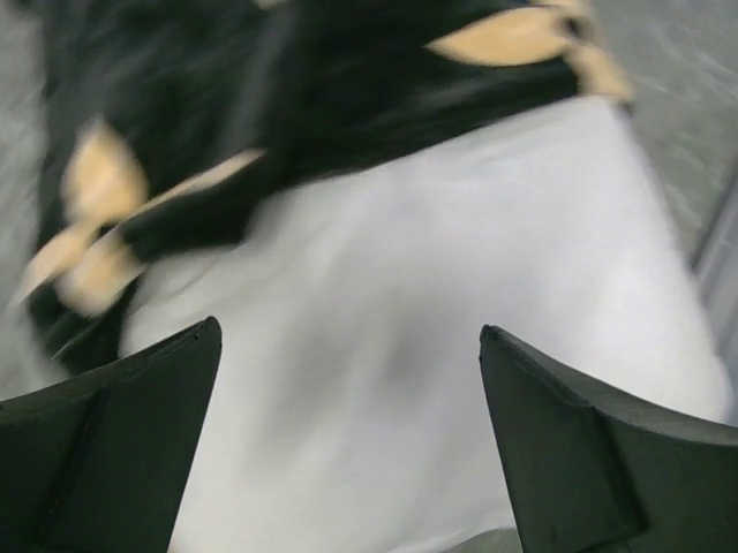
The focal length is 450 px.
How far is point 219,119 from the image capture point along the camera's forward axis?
26.2 centimetres

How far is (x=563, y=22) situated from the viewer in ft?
0.964

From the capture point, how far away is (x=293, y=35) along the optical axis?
269mm

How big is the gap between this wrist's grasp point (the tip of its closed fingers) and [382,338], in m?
0.109

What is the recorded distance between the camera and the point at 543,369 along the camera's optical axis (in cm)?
10.3

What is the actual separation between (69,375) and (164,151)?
0.448 feet

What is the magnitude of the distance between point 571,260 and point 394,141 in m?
0.128

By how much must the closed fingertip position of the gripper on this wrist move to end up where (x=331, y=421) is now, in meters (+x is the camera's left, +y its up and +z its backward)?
(0.014, -0.060, -0.099)

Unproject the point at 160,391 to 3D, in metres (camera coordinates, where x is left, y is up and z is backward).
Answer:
(0.049, -0.027, -0.107)

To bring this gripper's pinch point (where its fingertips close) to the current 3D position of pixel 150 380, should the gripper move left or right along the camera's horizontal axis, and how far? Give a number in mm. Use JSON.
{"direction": "left", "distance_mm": 43}

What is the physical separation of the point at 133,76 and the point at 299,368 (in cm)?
20.2

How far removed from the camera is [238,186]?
0.810ft

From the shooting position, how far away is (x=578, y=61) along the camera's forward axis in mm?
281

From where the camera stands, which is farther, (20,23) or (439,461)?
(20,23)

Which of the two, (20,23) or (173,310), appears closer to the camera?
(173,310)

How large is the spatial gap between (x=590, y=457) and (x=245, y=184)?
218mm

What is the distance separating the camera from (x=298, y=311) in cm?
25.2

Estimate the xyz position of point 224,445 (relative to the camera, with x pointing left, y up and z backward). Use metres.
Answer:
(0.077, -0.090, -0.242)

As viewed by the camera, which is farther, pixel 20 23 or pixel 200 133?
pixel 20 23

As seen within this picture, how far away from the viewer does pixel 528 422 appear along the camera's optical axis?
4.14 inches

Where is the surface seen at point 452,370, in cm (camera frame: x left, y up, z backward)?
(-4.9, -5.2, -25.8)

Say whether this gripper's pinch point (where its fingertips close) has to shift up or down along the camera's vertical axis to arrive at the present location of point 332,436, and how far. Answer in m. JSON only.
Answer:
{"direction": "down", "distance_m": 0.068}

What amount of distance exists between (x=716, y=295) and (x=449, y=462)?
10.97 inches

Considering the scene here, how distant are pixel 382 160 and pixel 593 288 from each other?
5.83 inches

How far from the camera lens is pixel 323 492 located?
243 mm
